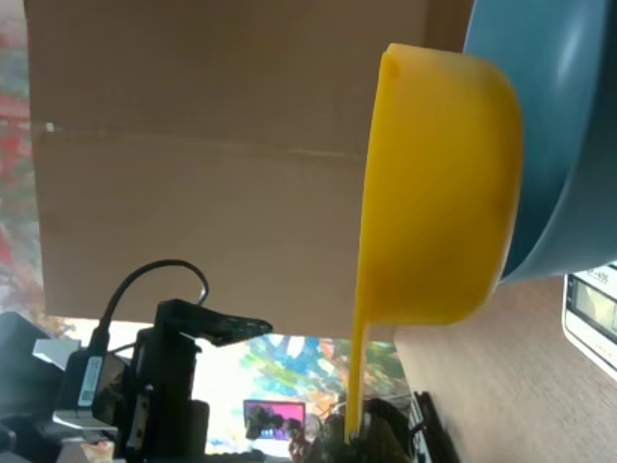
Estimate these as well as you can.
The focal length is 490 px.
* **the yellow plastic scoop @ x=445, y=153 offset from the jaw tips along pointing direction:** 3 cm.
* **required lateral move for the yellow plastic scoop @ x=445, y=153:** Right.
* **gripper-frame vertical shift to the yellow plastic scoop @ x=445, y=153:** 5 cm up.
